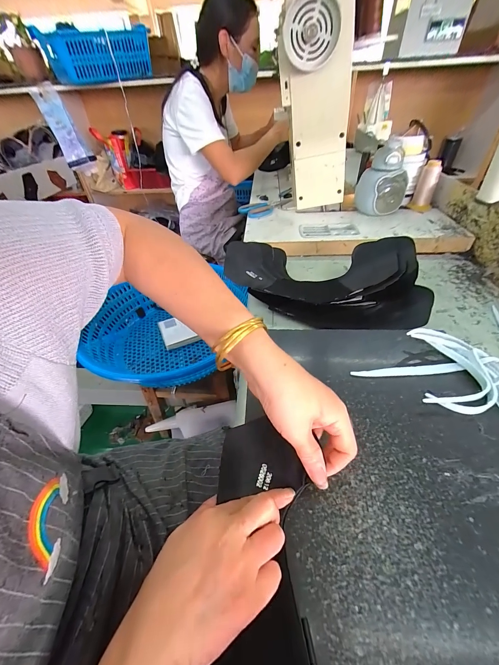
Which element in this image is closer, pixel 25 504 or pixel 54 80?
pixel 25 504

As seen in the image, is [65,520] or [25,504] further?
[65,520]

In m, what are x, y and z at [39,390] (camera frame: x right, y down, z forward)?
(-0.163, 0.045, 0.210)

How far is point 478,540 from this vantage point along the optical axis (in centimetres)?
22.7

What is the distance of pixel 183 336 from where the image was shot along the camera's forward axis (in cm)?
86.1

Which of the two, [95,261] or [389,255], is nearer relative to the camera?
[95,261]

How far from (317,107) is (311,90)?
11.9cm

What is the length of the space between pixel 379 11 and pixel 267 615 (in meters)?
1.07

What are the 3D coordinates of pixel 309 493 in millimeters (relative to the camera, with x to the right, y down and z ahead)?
(58, 154, 258)

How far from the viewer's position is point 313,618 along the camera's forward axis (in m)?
0.20

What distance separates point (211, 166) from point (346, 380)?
38.77 inches

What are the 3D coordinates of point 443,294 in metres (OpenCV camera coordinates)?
(0.393, -0.077, 0.547)

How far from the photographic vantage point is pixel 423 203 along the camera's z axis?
786 millimetres

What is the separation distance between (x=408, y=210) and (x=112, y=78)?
71.32 inches

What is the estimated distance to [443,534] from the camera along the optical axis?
23.2cm

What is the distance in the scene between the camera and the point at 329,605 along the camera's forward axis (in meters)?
0.20

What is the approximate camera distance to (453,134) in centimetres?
184.6

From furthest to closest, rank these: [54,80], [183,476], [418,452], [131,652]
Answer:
[54,80]
[183,476]
[418,452]
[131,652]

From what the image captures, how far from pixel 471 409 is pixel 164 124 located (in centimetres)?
117.4

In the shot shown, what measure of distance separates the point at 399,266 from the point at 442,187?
20.05 inches

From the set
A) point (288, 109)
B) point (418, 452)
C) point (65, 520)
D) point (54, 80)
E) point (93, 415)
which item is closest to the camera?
point (65, 520)

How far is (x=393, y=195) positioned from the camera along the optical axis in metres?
0.74

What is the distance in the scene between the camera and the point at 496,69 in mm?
1598
